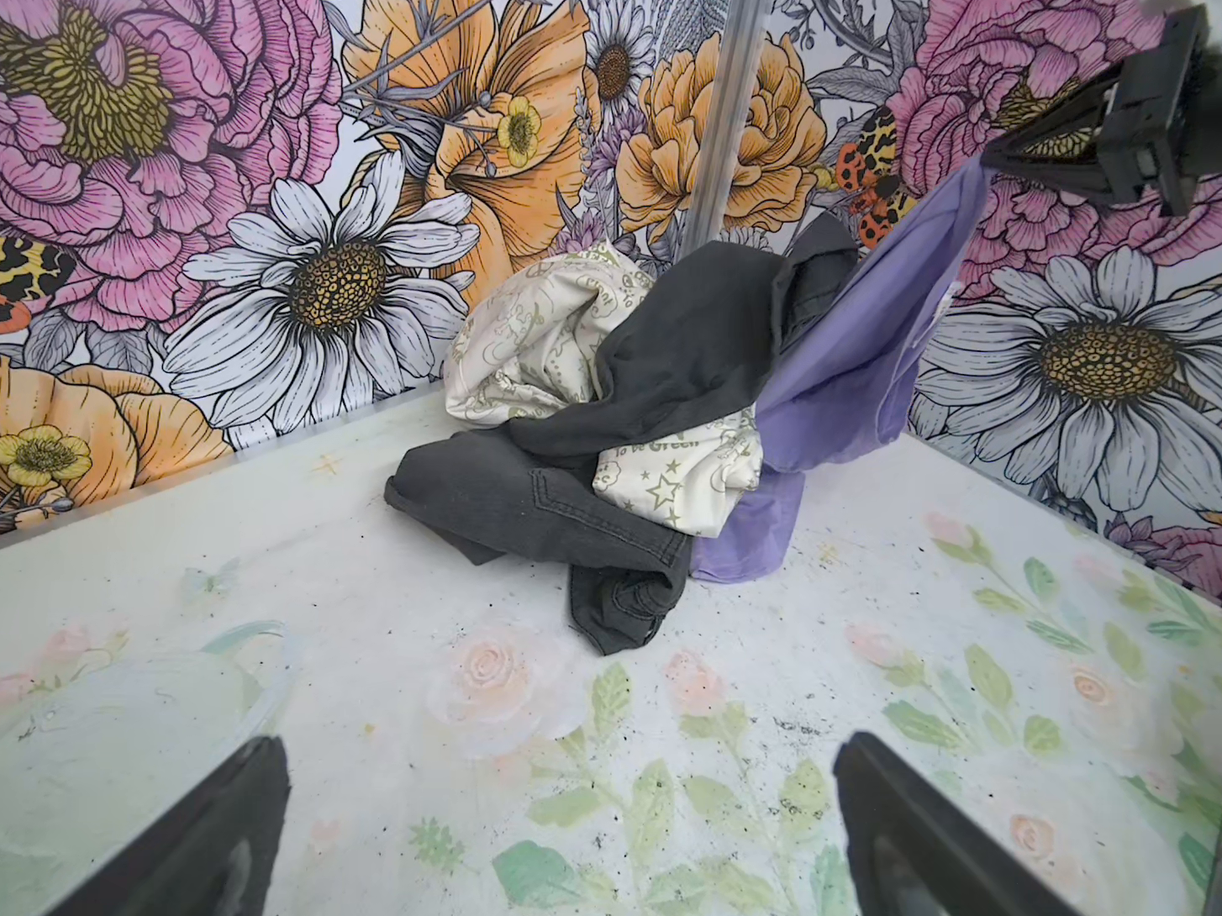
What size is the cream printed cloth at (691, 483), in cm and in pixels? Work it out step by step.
Actual span ≈ 12.5 cm
Opposite edges: (619, 505), (763, 462)
Span in the image = sqrt((763 - 619)^2 + (505 - 462)^2) = 150 px
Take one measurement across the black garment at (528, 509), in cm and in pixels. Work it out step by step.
Actual span ≈ 23.9 cm
Opposite edges: (432, 443), (669, 608)
Span in the image = sqrt((669 - 432)^2 + (608 - 443)^2) = 289 px
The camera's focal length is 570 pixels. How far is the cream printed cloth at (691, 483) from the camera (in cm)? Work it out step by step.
Distance from the camera = focal length * actual span / span in the image = 570 * 12.5 / 150 = 47.5 cm
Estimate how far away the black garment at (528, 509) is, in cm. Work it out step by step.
Distance from the camera = focal length * actual span / span in the image = 570 * 23.9 / 289 = 47.1 cm
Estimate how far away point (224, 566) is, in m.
0.470
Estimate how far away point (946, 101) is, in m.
0.619
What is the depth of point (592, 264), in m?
0.563
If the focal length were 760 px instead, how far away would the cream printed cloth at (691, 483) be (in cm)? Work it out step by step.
Distance from the camera = focal length * actual span / span in the image = 760 * 12.5 / 150 = 63.3 cm
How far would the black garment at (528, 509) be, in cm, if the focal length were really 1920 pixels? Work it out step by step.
Distance from the camera = focal length * actual span / span in the image = 1920 * 23.9 / 289 = 158.8 cm
